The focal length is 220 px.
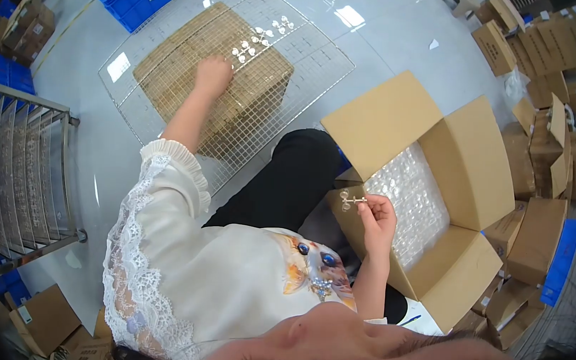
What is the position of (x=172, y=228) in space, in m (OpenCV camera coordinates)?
(-0.134, 0.057, 0.227)

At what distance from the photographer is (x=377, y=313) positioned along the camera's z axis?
358mm

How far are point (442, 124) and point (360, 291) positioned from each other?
0.489 metres

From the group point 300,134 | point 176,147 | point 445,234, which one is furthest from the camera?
point 445,234

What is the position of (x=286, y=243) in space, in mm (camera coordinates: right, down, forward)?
(-2, 101, 341)

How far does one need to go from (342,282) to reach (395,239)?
0.407 metres

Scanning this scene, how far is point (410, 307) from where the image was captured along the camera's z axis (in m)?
0.655

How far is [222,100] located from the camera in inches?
19.41

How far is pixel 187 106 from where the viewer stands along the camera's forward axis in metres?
0.371

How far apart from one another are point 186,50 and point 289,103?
0.322 meters

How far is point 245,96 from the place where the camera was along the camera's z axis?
500mm

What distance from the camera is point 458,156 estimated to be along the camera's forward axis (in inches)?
19.07

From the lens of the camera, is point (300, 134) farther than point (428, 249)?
No

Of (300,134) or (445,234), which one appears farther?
(445,234)

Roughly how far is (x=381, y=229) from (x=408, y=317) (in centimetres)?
64.0

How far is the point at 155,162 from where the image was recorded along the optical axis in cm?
30.6

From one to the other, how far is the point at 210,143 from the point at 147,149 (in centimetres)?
19.0

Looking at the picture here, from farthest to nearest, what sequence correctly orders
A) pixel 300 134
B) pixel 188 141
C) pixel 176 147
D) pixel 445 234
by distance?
1. pixel 445 234
2. pixel 300 134
3. pixel 188 141
4. pixel 176 147

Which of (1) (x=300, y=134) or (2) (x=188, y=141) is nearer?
(2) (x=188, y=141)

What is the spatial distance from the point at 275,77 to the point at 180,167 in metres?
0.329

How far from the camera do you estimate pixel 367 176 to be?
437 millimetres

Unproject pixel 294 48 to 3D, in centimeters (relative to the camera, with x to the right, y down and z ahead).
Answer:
(1.7, -35.0, 51.1)

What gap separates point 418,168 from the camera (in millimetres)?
633
